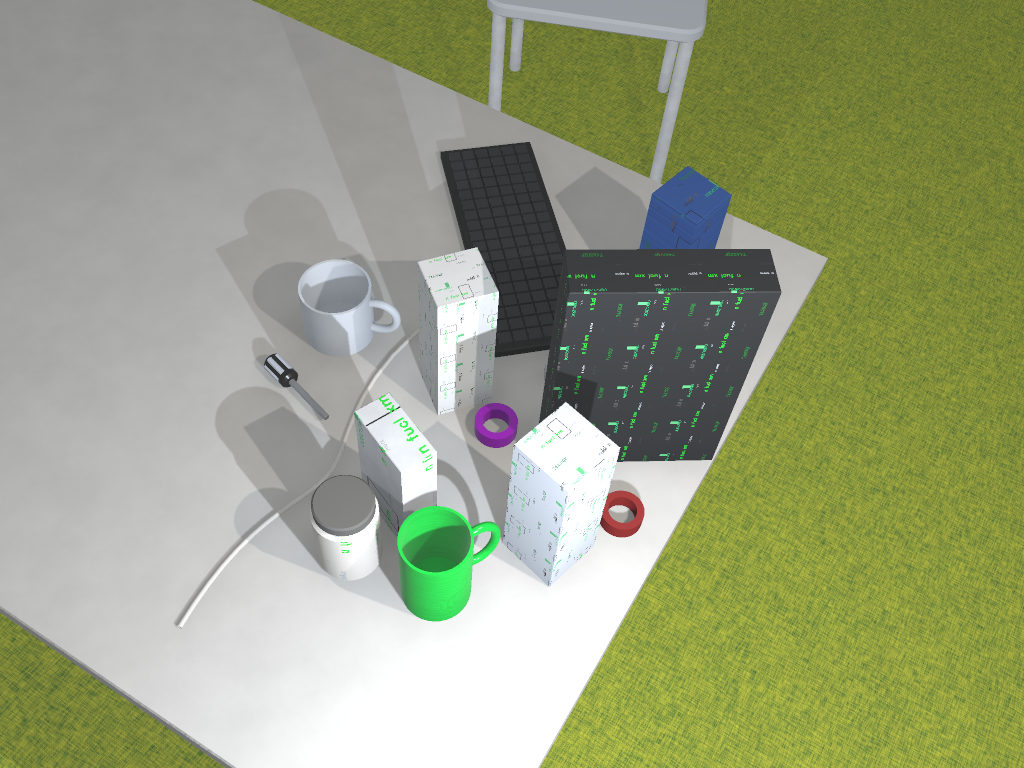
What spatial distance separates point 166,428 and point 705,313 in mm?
628

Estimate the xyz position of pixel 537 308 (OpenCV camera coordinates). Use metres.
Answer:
(0.032, -0.095, 1.312)

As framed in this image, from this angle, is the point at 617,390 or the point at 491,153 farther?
the point at 491,153

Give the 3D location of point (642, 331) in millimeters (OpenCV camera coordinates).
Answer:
(126, -51, 1007)

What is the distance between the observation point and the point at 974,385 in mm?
2170

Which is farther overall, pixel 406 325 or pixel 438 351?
pixel 406 325

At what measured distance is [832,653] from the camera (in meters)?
1.817

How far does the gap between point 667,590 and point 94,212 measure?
113.0 centimetres

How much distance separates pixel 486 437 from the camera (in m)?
1.197

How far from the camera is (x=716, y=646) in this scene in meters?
1.812

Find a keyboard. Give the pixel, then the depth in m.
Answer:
[510, 237], 1.382 m

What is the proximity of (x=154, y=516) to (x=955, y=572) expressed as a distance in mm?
1449

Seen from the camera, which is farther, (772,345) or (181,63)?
(181,63)

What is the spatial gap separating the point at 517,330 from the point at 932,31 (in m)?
2.139

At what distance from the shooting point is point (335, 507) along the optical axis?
1.025 meters

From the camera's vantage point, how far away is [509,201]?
55.76 inches

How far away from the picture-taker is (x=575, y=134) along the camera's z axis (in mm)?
2539

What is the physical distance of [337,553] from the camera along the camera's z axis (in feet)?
3.440
